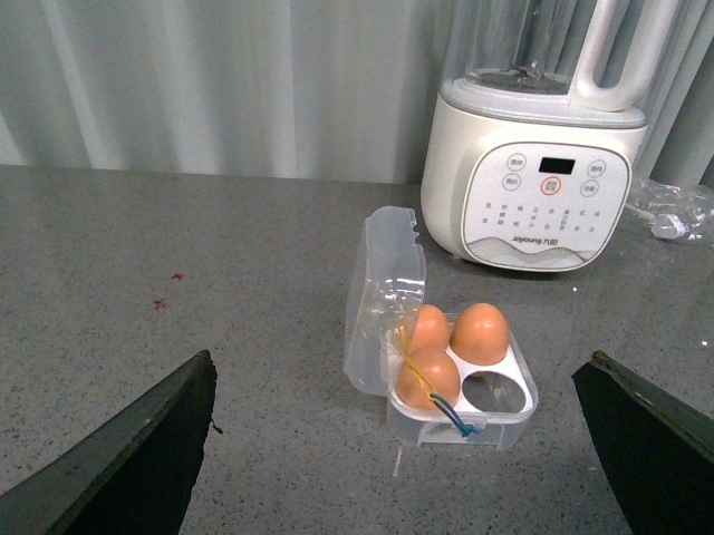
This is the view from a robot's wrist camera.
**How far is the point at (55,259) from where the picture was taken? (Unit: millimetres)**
I'd estimate 472 mm.

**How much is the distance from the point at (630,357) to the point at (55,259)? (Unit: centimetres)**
Around 57.4 cm.

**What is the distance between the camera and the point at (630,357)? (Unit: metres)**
0.383 m.

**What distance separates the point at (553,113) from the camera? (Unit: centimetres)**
That's 40.3 cm.

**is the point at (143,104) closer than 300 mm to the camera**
No.

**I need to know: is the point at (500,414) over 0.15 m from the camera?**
Yes.

